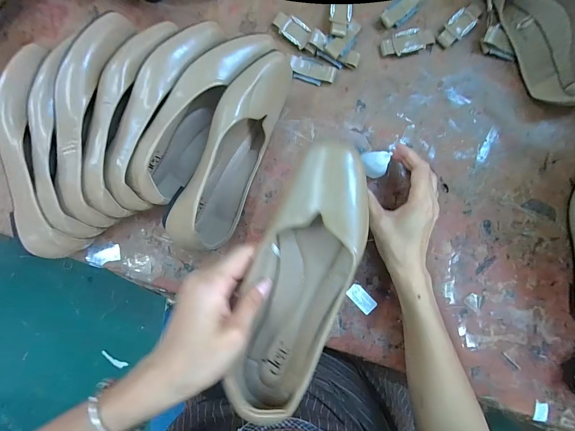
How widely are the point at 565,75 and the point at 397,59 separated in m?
0.212

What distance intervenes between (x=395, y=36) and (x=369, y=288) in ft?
1.064

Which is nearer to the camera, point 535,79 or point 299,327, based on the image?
point 299,327

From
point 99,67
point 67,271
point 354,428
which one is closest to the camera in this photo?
point 99,67

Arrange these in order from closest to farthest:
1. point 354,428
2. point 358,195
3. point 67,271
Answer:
1. point 358,195
2. point 354,428
3. point 67,271

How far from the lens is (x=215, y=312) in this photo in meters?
0.212

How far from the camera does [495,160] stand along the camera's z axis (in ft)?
1.203

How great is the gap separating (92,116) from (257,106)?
169 millimetres

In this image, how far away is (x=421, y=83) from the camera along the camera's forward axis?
1.213 feet

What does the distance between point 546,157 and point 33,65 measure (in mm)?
617

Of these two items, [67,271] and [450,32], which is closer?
[450,32]

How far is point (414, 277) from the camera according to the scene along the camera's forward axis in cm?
30.4

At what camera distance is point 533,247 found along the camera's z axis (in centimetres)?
36.3

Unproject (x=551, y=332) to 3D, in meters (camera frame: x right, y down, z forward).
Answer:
(0.338, 0.150, 0.359)

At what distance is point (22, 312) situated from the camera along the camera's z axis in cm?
108.9

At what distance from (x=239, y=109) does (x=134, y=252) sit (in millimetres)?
231

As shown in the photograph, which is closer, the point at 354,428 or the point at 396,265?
the point at 396,265

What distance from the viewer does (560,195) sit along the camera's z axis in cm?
36.8

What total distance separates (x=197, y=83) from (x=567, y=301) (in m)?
0.520

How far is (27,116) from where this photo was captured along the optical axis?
29.1 centimetres

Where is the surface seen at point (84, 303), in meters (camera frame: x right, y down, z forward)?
(-0.781, 0.338, 1.081)

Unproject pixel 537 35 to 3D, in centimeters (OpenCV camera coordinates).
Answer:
(31.6, -22.7, 35.4)

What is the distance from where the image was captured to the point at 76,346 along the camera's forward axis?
108.9 cm
